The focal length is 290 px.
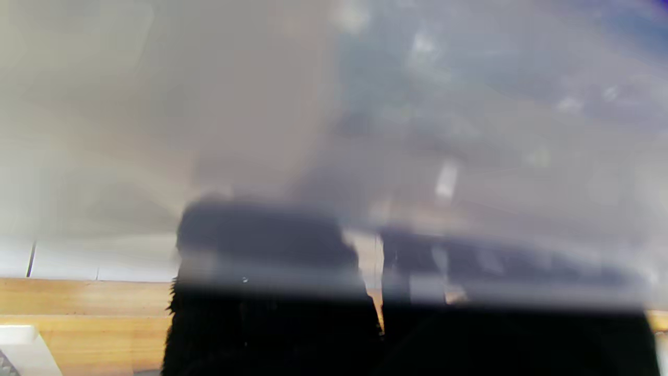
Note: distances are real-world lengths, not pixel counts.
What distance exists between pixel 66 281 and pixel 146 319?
77mm

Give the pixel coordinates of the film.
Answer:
(417, 131)

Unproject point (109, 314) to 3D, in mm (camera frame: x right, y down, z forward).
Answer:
(-210, 119, 264)

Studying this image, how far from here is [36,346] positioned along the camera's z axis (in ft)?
0.786

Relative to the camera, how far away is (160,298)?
11.06 inches

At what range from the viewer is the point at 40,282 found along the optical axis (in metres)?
0.247

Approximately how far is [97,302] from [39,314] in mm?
42

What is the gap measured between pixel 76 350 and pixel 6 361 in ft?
0.159

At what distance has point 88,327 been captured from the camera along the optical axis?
256mm

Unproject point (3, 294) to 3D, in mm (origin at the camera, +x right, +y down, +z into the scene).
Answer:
(-281, 92, 236)

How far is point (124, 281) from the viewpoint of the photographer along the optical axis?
0.894ft

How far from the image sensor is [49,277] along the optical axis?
0.250 m

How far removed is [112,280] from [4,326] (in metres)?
0.082

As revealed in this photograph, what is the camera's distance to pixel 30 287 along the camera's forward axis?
0.800 feet

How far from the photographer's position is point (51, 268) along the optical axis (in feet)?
0.823
